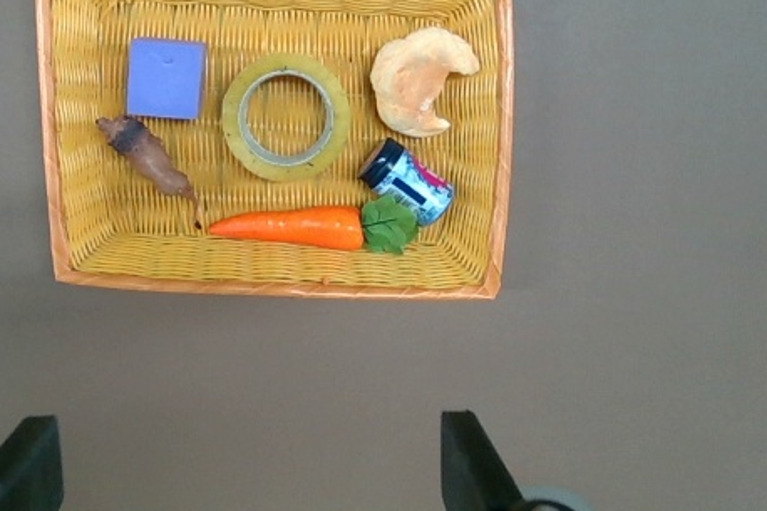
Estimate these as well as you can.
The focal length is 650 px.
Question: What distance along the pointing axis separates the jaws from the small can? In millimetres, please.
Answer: 412 mm

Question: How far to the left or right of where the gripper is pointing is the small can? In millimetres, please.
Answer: right by 114 mm

